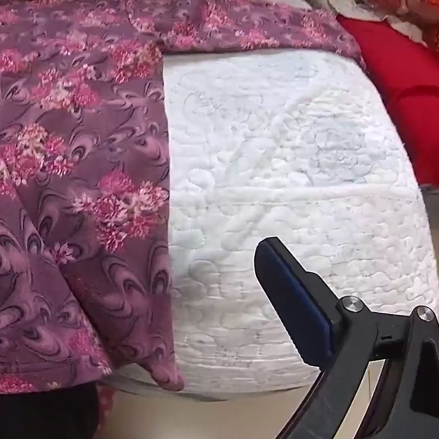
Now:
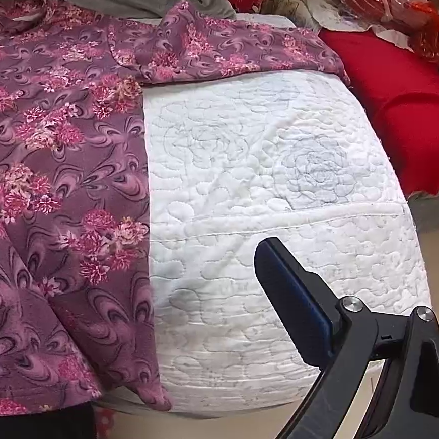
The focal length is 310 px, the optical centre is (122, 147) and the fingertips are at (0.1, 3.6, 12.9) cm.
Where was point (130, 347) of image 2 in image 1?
[146, 320]
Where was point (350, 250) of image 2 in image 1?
[368, 230]
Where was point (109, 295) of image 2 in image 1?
[125, 264]
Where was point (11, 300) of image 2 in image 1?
[20, 265]
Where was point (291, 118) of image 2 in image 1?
[311, 95]
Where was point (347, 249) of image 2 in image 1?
[365, 230]
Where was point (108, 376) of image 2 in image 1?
[119, 352]
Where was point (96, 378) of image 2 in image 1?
[106, 354]
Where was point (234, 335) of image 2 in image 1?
[252, 311]
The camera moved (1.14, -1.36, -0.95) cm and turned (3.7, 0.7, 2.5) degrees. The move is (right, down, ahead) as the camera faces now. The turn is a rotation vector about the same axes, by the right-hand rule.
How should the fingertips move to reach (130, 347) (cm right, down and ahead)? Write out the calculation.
In image 1: (146, 320)
Lens distortion: too large to triangulate
Depth ~ 16.6 cm
Right of the camera ~ 0.5 cm
Down from the camera ~ 12.6 cm
Offset = (right, down, depth) - fingertips = (0.5, 12.6, 16.6) - (0.1, 3.6, 12.9) = (0.4, 9.0, 3.7) cm
Would the fingertips close on that exact spot? no
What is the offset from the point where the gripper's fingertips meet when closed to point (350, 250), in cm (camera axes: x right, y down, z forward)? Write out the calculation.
In image 1: (368, 230)
Lens distortion: too large to triangulate
Depth ~ 18.6 cm
Right of the camera ~ 18.1 cm
Down from the camera ~ 8.2 cm
Offset = (right, down, depth) - fingertips = (18.1, 8.2, 18.6) - (0.1, 3.6, 12.9) = (18.0, 4.6, 5.7) cm
Would the fingertips close on that exact spot? no
